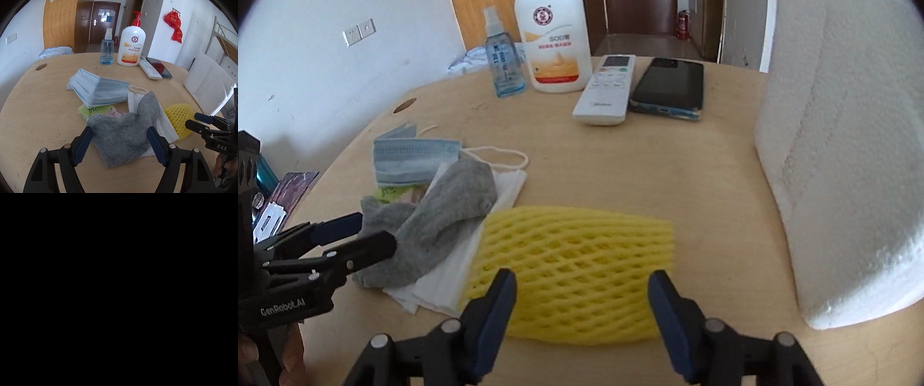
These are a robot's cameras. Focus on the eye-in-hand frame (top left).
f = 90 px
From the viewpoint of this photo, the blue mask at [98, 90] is 12.9 centimetres away.
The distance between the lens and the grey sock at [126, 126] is 12.2 centimetres.
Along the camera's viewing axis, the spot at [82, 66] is 26.4 centimetres out.
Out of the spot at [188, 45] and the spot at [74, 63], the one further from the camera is the spot at [188, 45].
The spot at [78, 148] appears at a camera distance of 6.9 centimetres.
